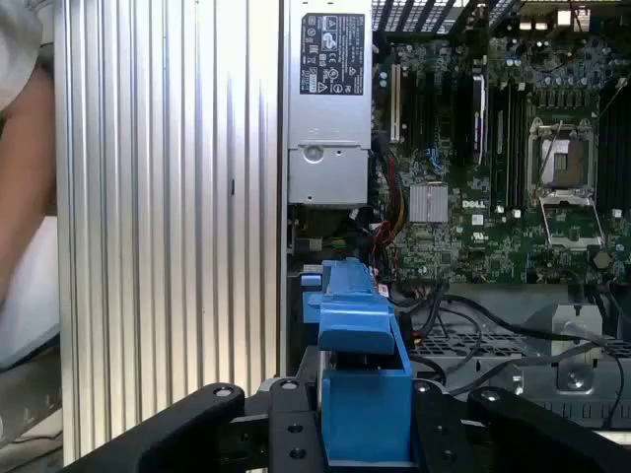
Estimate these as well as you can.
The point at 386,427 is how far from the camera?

around 9.8 centimeters

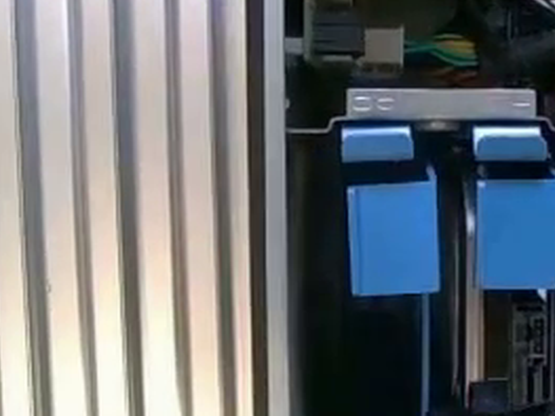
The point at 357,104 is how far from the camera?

around 19.2 centimeters

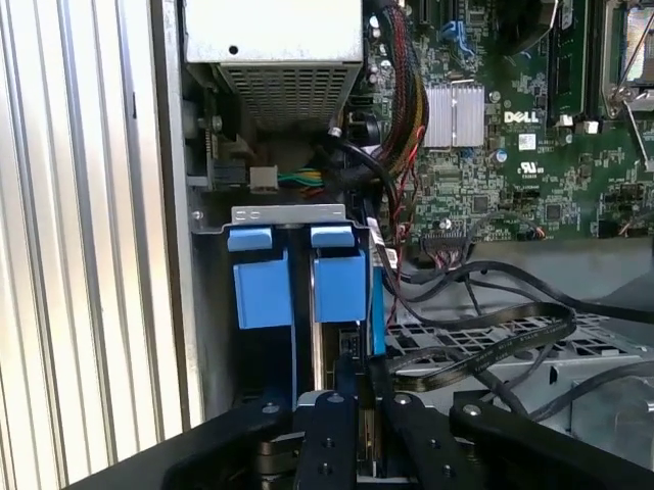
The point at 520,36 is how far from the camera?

around 24.5 centimeters

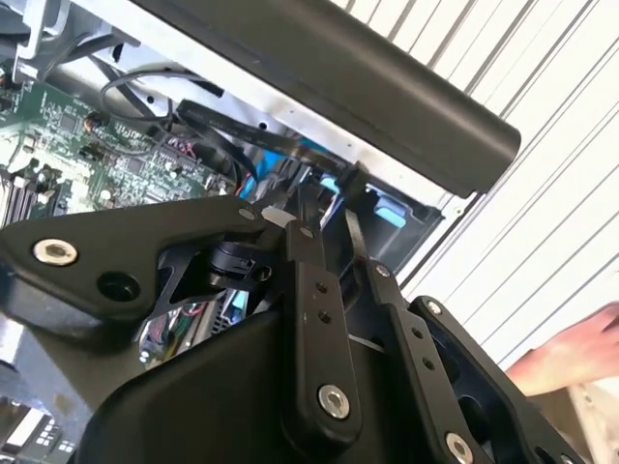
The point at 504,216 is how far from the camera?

around 36.4 centimeters

